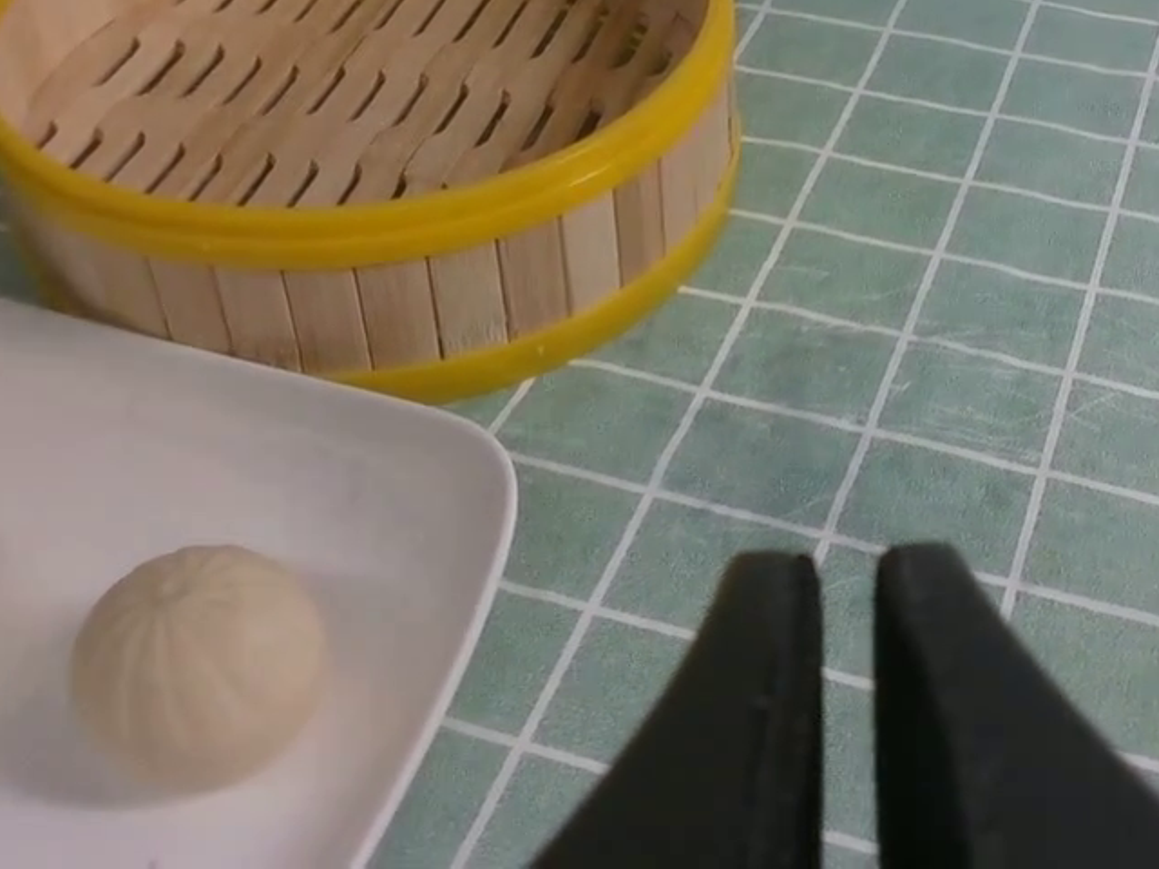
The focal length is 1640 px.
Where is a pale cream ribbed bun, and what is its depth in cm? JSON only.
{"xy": [200, 645], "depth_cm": 34.8}
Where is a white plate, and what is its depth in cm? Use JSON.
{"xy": [69, 446], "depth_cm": 43.9}
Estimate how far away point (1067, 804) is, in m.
0.08
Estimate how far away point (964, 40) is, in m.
0.62
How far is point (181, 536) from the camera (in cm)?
41.5
